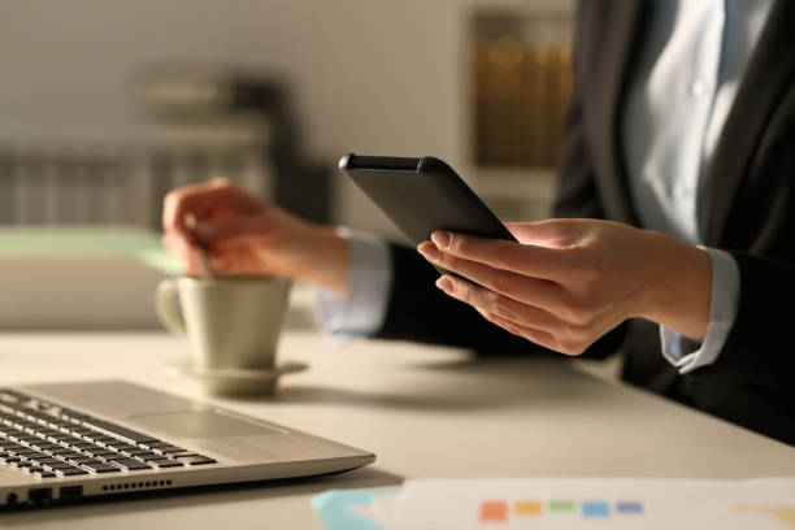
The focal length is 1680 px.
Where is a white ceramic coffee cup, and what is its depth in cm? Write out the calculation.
Position in the image: (226, 318)
Endpoints: (155, 304), (279, 329)
Apparent span = sqrt((279 - 155)**2 + (329 - 304)**2) = 126 px
True span ~ 11.7 cm
Depth = focal length * true span / apparent span = 1680 * 11.7 / 126 = 156.0 cm
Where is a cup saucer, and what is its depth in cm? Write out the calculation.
Position in the image: (235, 377)
Endpoints: (166, 373), (304, 369)
Apparent span = sqrt((304 - 166)**2 + (373 - 369)**2) = 138 px
True span ~ 12.3 cm
Depth = focal length * true span / apparent span = 1680 * 12.3 / 138 = 149.7 cm
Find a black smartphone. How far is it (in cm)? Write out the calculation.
Position in the image: (422, 196)
Endpoints: (339, 160), (515, 239)
Apparent span = sqrt((515 - 339)**2 + (239 - 160)**2) = 193 px
True span ~ 14.0 cm
Depth = focal length * true span / apparent span = 1680 * 14.0 / 193 = 121.9 cm
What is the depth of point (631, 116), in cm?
185.0
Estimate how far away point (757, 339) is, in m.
1.421
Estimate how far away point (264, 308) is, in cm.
155.8
